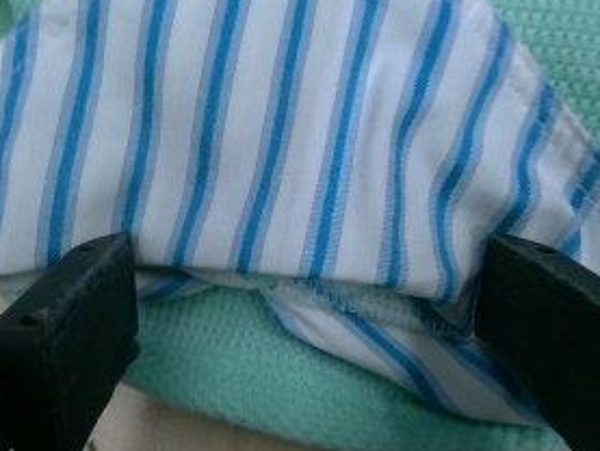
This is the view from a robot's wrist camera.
> Length of the straight line joining the surface at (224, 287) and the surface at (291, 159) in millimeters? Number only.
29
> How far do you reckon the surface at (137, 426) is from the blue-striped white cloth @ (263, 124) in millimeters? Number only. It may not be in the frame, in which case answer unknown.
73
> How far from the surface at (523, 14) is the surface at (356, 187) in millimeters? Number only.
47
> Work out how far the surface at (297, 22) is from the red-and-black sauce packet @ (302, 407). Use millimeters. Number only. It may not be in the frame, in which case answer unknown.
unknown
